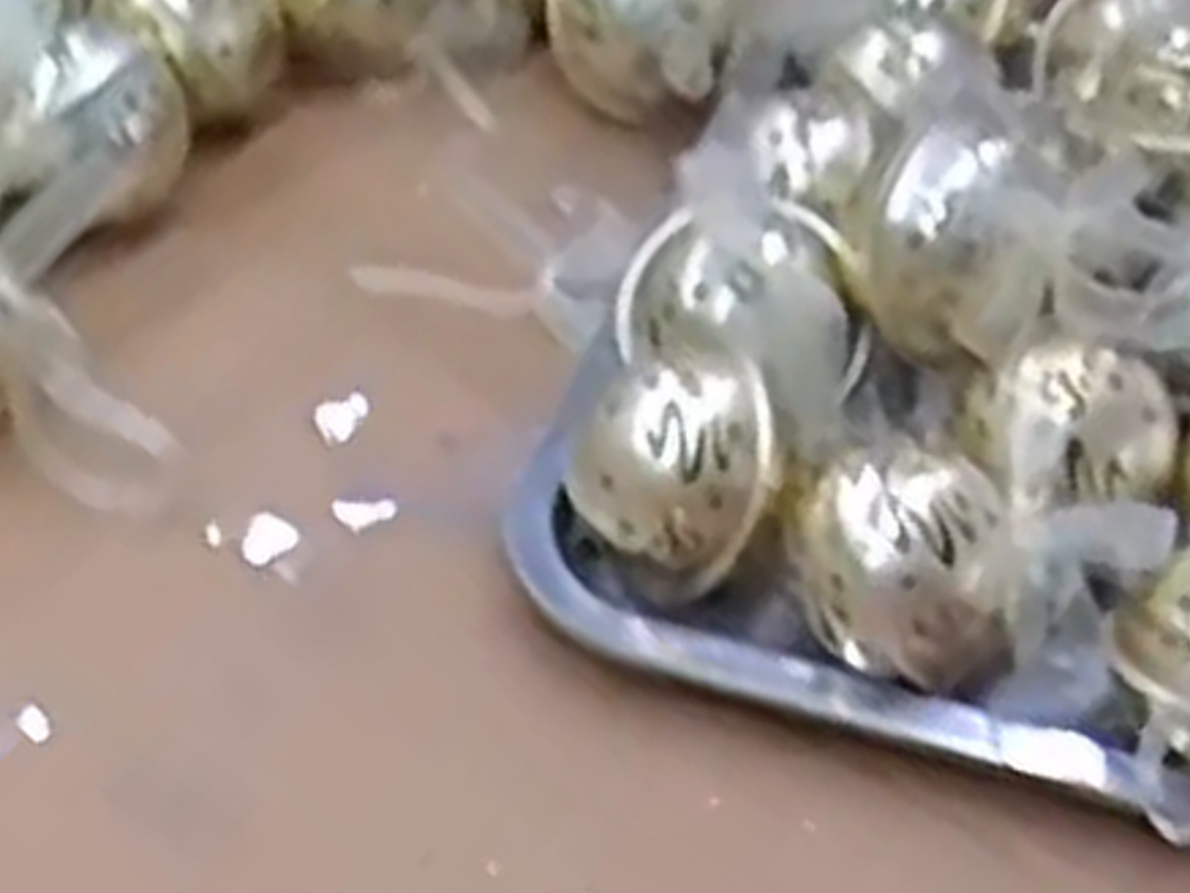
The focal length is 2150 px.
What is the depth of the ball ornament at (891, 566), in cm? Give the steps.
Edge pixels: (910, 439), (910, 687)
True size ≈ 5.5 cm
Size in the image = 687 − 439 = 248 px
Distance = focal length × true size ÷ size in the image = 2150 × 5.5 ÷ 248 = 47.7 cm
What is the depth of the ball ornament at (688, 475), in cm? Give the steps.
Edge pixels: (673, 350), (673, 601)
True size ≈ 5.8 cm
Size in the image = 601 − 350 = 251 px
Distance = focal length × true size ÷ size in the image = 2150 × 5.8 ÷ 251 = 49.7 cm
